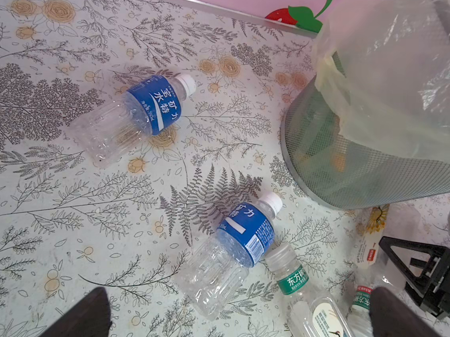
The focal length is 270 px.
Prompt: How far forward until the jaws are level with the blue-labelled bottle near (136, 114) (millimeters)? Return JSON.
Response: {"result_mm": 238}

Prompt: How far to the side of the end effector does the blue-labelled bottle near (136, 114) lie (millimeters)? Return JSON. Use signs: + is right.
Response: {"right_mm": -121}

